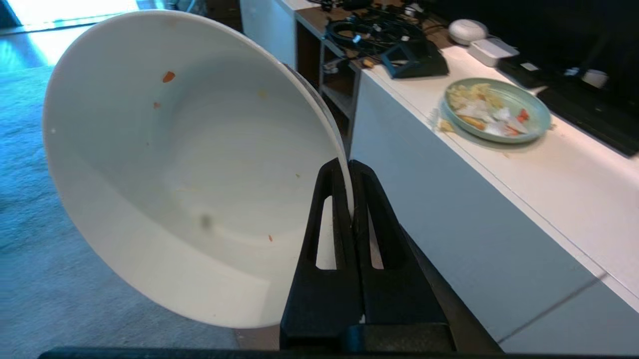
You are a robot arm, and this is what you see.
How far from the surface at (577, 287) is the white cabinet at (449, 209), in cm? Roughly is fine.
24 cm.

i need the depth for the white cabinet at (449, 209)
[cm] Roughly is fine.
64 cm.

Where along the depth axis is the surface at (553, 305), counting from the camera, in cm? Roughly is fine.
49 cm.

